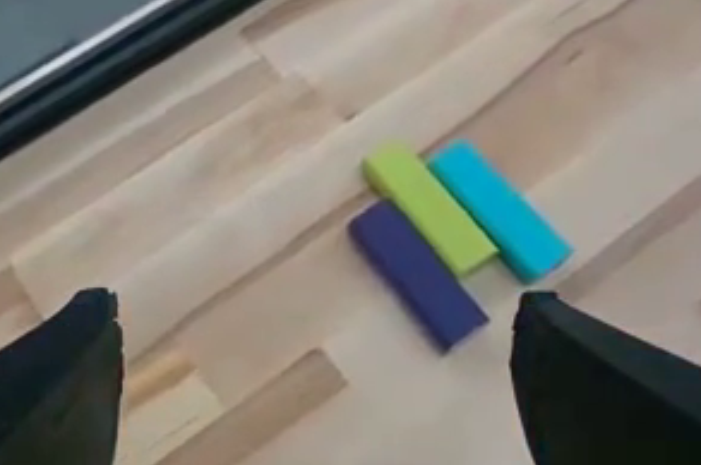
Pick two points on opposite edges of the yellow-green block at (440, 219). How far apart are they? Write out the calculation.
Actual span ≈ 7.4 cm
Edge pixels: (377, 151), (480, 261)
Span in the image = √((480 - 377)² + (261 - 151)²) = 151 px
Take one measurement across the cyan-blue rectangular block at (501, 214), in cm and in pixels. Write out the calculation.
Actual span ≈ 7.7 cm
Edge pixels: (444, 148), (550, 269)
Span in the image = √((550 - 444)² + (269 - 148)²) = 161 px
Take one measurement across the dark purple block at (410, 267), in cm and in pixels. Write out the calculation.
Actual span ≈ 7.4 cm
Edge pixels: (366, 212), (465, 335)
Span in the image = √((465 - 366)² + (335 - 212)²) = 158 px
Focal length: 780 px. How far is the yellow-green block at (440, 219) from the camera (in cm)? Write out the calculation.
Distance = focal length × actual span / span in the image = 780 × 7.4 / 151 = 38.2 cm
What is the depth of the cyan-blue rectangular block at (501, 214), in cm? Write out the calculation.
Distance = focal length × actual span / span in the image = 780 × 7.7 / 161 = 37.3 cm
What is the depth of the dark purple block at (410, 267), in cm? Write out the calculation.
Distance = focal length × actual span / span in the image = 780 × 7.4 / 158 = 36.5 cm
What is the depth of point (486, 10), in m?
0.443
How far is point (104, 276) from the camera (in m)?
0.392
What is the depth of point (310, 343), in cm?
36.6
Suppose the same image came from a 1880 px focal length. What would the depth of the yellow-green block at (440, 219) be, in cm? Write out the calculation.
Distance = focal length × actual span / span in the image = 1880 × 7.4 / 151 = 92.1 cm
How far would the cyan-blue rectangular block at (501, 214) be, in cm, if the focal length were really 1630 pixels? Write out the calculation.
Distance = focal length × actual span / span in the image = 1630 × 7.7 / 161 = 78.0 cm
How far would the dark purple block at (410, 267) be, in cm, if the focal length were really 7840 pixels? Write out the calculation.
Distance = focal length × actual span / span in the image = 7840 × 7.4 / 158 = 367.2 cm
